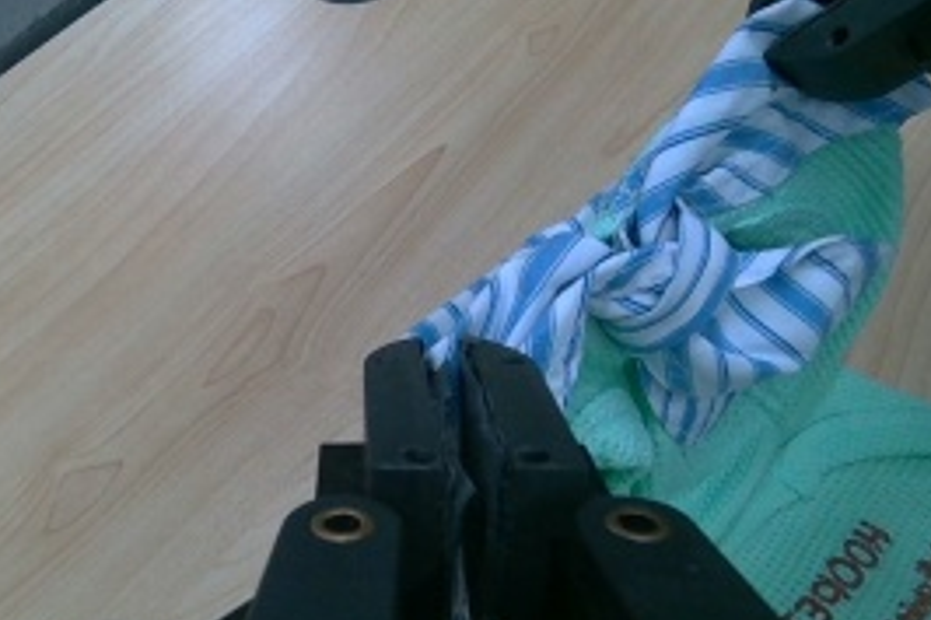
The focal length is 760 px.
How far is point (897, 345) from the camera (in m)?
0.248
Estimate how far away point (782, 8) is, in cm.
13.0
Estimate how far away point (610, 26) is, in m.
0.324
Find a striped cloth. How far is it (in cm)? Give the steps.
Position in the image: (722, 317)
Edge pixels: (632, 169), (805, 358)
Size in the image = sqrt((805 - 632)^2 + (358 - 169)^2) = 256 px
Physical size: about 3.9 cm
Depth = focal length * physical size / size in the image = 760 * 3.9 / 256 = 11.6 cm
